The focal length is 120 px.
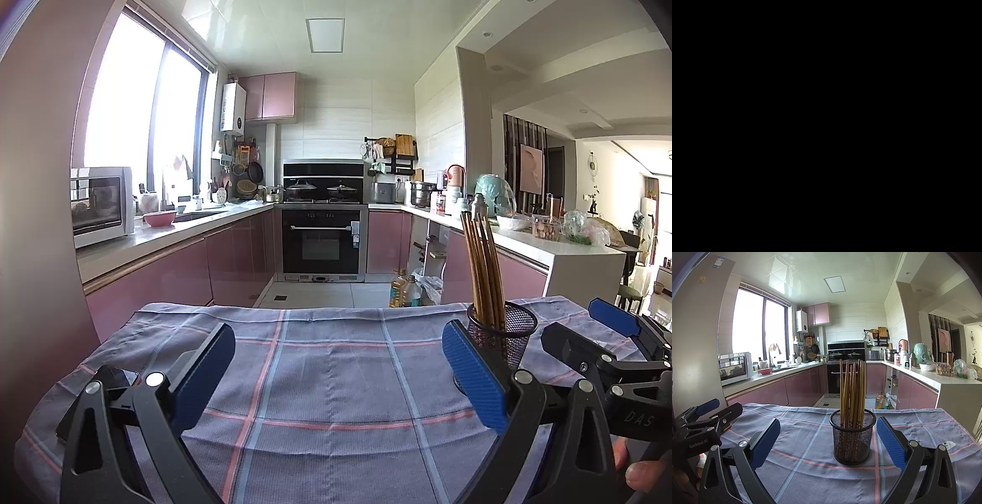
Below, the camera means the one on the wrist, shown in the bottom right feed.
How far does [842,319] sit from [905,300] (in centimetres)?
174.8

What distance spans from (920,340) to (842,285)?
168.5cm

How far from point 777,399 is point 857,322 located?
259.2 centimetres

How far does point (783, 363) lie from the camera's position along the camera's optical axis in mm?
2103

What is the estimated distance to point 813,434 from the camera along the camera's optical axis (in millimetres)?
322

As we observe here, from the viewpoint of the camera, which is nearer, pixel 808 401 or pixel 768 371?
pixel 768 371

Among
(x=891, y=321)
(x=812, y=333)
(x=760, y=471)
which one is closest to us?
(x=760, y=471)

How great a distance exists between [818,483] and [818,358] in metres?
2.820

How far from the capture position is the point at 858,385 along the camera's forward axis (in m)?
0.264

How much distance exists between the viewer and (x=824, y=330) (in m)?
2.868

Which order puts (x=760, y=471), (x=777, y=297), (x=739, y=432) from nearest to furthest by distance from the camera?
(x=760, y=471) → (x=739, y=432) → (x=777, y=297)

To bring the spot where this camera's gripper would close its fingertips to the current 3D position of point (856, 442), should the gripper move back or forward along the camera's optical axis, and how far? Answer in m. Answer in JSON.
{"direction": "forward", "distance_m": 0.061}

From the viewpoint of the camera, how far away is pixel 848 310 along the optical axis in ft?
8.408

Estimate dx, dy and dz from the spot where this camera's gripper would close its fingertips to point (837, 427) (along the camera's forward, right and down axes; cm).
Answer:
(6.3, 1.6, 3.4)

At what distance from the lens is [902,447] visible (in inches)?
2.46

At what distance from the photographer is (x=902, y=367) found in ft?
3.502

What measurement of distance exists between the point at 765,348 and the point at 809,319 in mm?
1467

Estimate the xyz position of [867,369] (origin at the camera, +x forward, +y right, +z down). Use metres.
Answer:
(2.317, 0.819, -0.349)

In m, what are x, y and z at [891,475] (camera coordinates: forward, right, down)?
(0.150, 0.118, 0.166)

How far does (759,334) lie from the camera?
159.9 cm

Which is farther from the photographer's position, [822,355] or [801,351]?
[822,355]

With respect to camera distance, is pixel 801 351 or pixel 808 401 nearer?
pixel 808 401

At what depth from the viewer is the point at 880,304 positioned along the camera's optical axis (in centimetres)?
230.1

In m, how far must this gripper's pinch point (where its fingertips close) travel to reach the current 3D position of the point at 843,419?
0.119

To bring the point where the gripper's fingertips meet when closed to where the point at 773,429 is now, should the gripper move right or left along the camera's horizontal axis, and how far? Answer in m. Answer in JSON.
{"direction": "left", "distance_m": 0.051}

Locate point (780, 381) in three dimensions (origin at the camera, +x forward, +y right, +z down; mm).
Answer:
(1192, -495, -48)

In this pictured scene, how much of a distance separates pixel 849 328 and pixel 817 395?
72.38 inches
